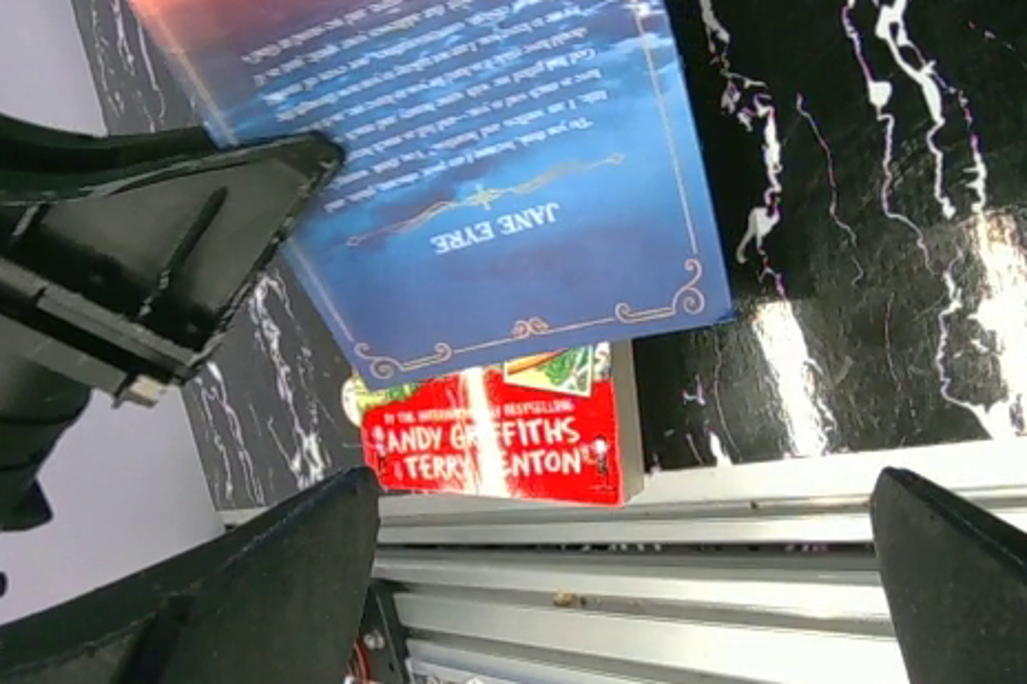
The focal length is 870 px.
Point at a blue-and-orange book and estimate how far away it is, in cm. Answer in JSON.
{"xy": [439, 1], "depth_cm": 25.2}
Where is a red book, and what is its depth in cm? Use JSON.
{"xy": [543, 426], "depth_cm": 33.4}
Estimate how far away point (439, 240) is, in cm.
29.7
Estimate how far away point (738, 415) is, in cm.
30.7
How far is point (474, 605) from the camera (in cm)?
47.4
